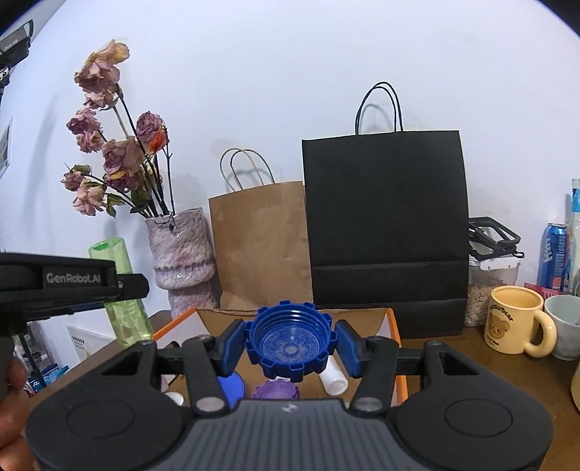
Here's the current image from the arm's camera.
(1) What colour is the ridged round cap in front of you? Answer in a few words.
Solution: dark blue
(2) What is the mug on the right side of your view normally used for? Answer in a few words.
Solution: drinking hot drinks
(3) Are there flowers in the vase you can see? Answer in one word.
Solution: Yes
(4) Can you see whether the white bottle at (332, 379) or the blue ridged cap at (289, 341) is farther from the camera?
Solution: The white bottle
(5) Which is farther out, the spot at (276, 390) or the point at (279, 311)?
Solution: The spot at (276, 390)
(6) What is the distance between the point at (347, 347) and the blue ridged cap at (289, 341), measured point to point?
Solution: 40 mm
(7) From this vantage point, how far off is the point at (106, 297)?
Solution: 109 mm
